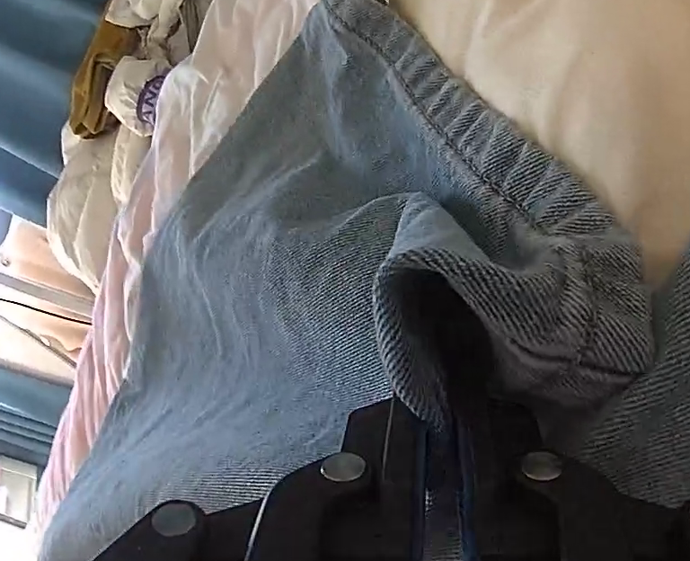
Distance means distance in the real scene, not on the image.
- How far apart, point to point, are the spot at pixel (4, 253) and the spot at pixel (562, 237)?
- 1637 millimetres
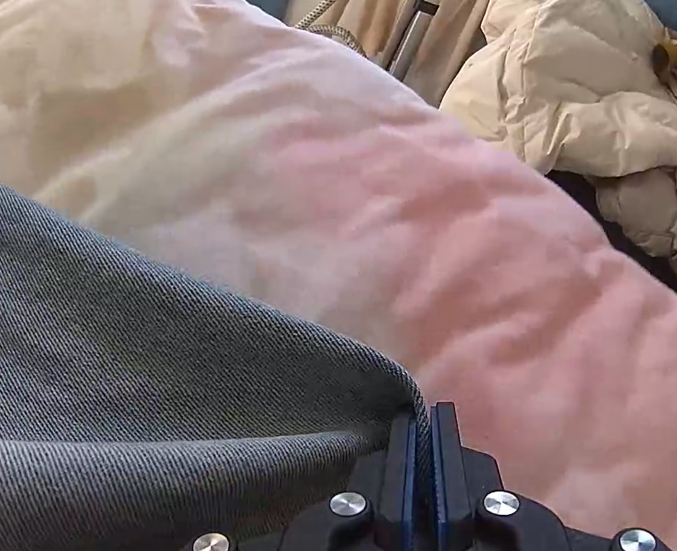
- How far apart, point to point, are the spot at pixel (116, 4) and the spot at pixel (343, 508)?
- 245 millimetres
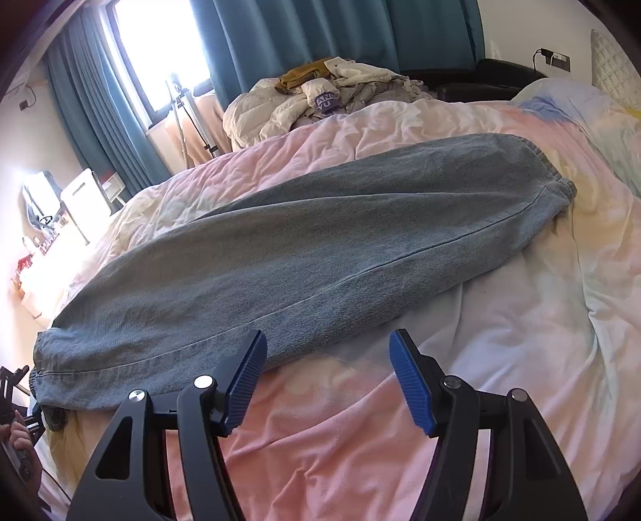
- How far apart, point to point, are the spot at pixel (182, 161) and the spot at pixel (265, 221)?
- 1650 millimetres
